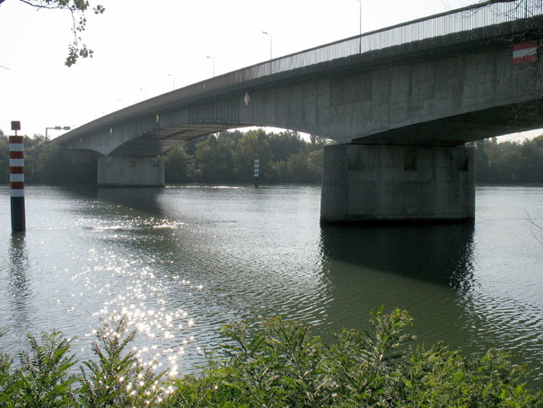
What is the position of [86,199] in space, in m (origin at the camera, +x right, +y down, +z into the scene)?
(-14.99, -0.40, 45.85)

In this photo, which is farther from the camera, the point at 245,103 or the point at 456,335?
the point at 245,103

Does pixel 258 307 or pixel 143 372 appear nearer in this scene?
pixel 143 372

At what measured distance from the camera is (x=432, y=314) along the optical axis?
10238 millimetres

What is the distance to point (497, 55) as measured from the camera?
19.4m

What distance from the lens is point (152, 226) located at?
25.2 metres

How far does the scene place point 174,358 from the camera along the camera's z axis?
7522 mm

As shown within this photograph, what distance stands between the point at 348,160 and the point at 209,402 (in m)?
22.7

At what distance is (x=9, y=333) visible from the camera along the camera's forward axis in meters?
8.57

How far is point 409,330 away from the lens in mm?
8912

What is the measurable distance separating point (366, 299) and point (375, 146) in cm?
1599

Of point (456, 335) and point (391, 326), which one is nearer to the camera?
point (391, 326)

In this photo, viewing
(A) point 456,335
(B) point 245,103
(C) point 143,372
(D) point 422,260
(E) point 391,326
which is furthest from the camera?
(B) point 245,103

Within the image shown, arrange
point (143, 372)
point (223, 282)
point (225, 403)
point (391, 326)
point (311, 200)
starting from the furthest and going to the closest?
point (311, 200) → point (223, 282) → point (143, 372) → point (391, 326) → point (225, 403)

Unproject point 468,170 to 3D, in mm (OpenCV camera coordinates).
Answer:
(9905, -1696, 28256)

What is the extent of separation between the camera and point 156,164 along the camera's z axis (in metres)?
70.0

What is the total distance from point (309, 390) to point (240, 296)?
771cm

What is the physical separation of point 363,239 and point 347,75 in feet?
28.9

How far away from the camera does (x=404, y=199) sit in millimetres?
26594

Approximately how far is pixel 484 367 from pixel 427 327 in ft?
17.1

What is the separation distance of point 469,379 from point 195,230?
66.6 feet

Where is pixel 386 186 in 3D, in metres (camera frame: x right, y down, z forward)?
(5.36, -0.82, 26.22)

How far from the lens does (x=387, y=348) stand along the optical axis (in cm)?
441
